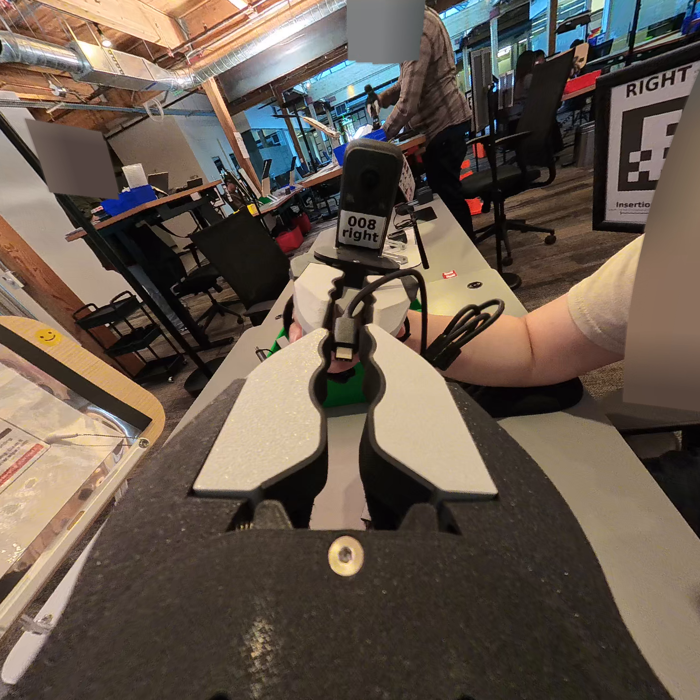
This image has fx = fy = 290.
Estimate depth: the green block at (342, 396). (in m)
I'd say 0.512 m.
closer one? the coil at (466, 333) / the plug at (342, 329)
the plug
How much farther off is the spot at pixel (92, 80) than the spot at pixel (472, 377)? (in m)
Approximately 3.119 m.
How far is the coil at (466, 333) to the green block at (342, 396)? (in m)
About 0.307 m.
